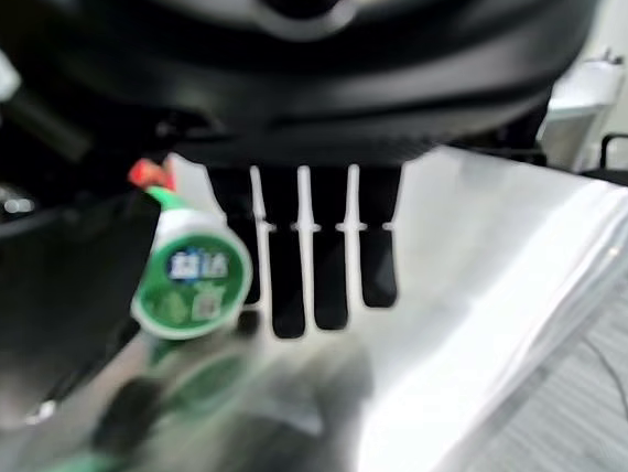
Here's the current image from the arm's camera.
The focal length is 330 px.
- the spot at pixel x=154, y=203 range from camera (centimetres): 8
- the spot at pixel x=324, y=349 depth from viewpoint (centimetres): 15
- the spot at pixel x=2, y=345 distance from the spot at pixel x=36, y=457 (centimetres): 7
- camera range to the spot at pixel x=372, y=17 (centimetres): 5
